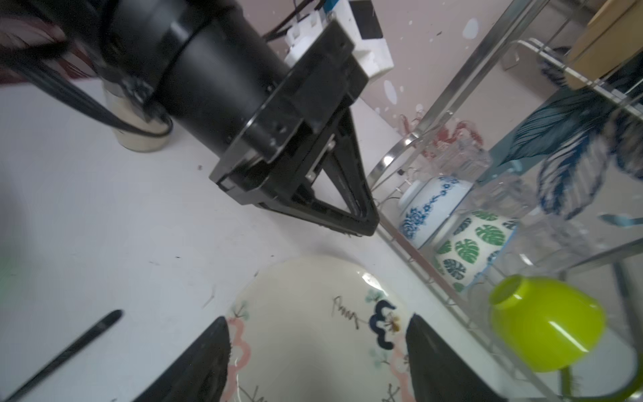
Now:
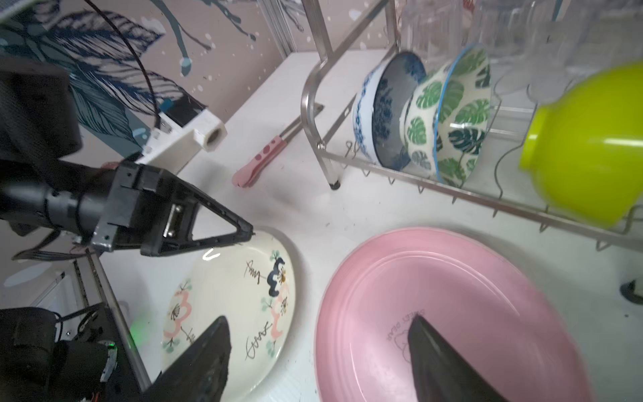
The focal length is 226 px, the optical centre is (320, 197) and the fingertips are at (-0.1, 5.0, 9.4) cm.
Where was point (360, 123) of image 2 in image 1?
[427, 211]
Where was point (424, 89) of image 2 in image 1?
[483, 225]
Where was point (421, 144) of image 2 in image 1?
[466, 261]
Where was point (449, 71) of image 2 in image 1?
[511, 230]
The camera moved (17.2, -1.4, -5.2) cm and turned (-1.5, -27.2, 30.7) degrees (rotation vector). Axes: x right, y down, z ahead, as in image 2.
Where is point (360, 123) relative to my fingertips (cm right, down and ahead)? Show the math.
Same point in image 1: (427, 211)
Lens distortion: small
Corrected for the turn = (427, 211) rotated by (1.5, 27.2, -30.7) degrees = (593, 89)
Parallax in x = 593 − 360 = 233 px
Pixels from centre = 593 − 320 = 273 px
Depth = (focal length × move right − pixels from centre × move ahead) ÷ parallax = (226 × 17.2 − 273 × (-5.2)) ÷ 233 = (3887.2 − (-1419.6)) ÷ 233 = 5306.8 ÷ 233 = 22.8 cm
Right of the camera ≈ 4.1 cm
Down from the camera ≈ -7.1 cm
Offset = (right, down, depth) − fingertips = (4.1, -7.1, 22.8) − (-0.1, 5.0, 9.4) = (4.2, -12.1, 13.4) cm
Between the fingers? no
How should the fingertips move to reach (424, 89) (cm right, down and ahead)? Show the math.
Same point in image 1: (483, 225)
Lens distortion: small
Corrected for the turn = (483, 225) rotated by (1.5, 27.2, -30.7) degrees = (737, 40)
Parallax in x = 737 − 424 = 313 px
Pixels from centre = 737 − 320 = 417 px
Depth = (focal length × move right − pixels from centre × move ahead) ÷ parallax = (226 × 17.2 − 417 × (-5.2)) ÷ 313 = (3887.2 − (-2168.4)) ÷ 313 = 6055.6 ÷ 313 = 19.3 cm
Right of the camera ≈ 8.9 cm
Down from the camera ≈ -8.7 cm
Offset = (right, down, depth) − fingertips = (8.9, -8.7, 19.3) − (-0.1, 5.0, 9.4) = (9.0, -13.7, 9.9) cm
Between the fingers? no
